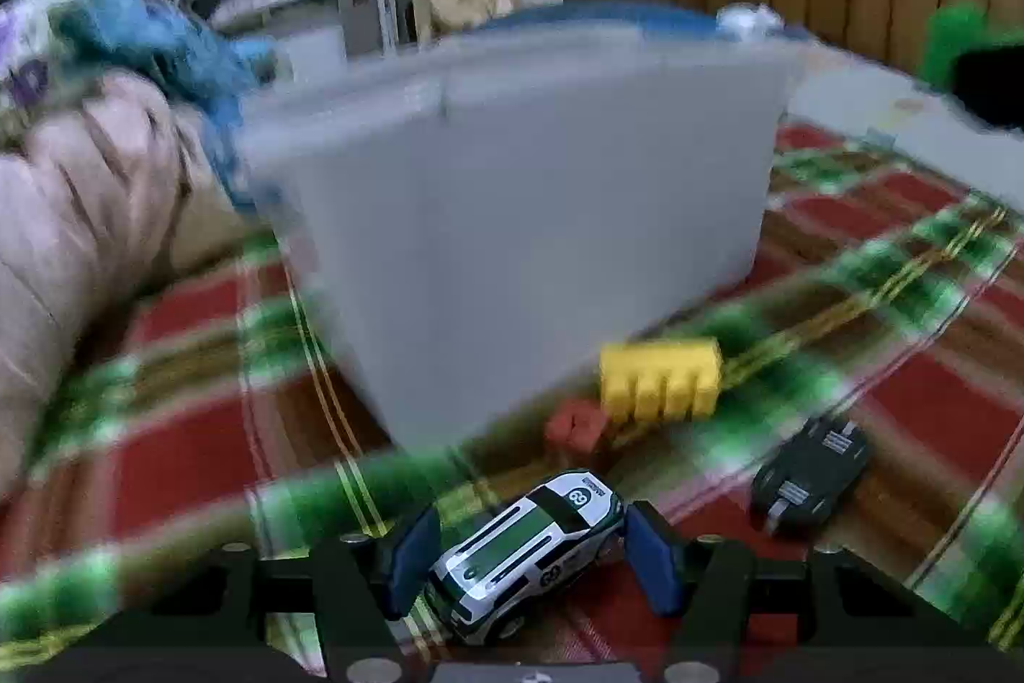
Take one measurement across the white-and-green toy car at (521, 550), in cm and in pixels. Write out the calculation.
Physical size ≈ 2.8 cm
Edges: (493, 518), (555, 589)
Size in pixels = √((555 − 493)² + (589 − 518)²) = 94 px
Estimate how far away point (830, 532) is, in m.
0.167
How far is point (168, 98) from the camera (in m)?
0.354
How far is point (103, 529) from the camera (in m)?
0.186
